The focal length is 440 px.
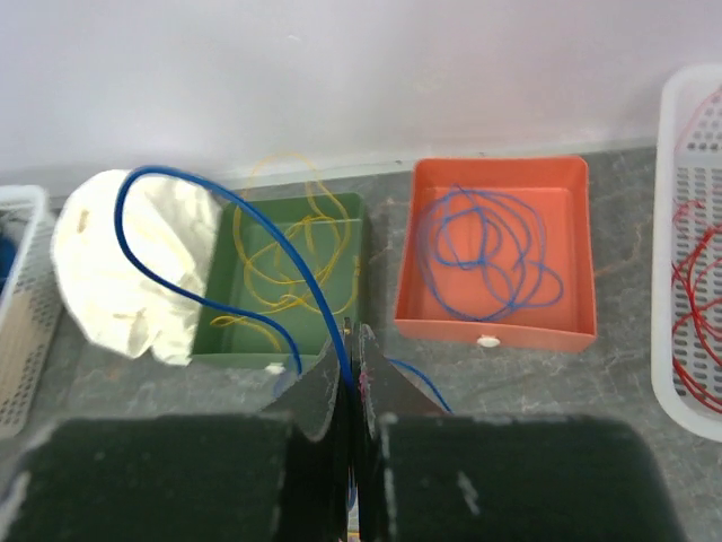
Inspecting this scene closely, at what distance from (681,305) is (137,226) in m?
0.599

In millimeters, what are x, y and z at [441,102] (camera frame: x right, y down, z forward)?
(94, -194, 502)

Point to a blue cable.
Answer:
(305, 268)

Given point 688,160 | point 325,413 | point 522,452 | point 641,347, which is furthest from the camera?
point 688,160

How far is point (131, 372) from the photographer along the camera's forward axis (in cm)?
55.7

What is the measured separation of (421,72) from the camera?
466mm

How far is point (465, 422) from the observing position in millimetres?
34

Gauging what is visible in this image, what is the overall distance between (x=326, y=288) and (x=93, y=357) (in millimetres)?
330

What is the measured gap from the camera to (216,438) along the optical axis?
33mm

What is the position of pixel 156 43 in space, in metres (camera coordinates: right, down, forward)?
(-0.208, -0.234, 0.447)

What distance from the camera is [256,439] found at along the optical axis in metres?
0.033

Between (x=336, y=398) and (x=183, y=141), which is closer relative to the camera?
(x=336, y=398)

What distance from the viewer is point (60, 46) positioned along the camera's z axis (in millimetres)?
458

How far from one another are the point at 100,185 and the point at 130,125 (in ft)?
0.292

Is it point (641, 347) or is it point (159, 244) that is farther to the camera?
point (159, 244)

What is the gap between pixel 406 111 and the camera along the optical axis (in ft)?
1.706

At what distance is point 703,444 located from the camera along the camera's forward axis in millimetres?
390

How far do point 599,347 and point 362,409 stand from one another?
435mm
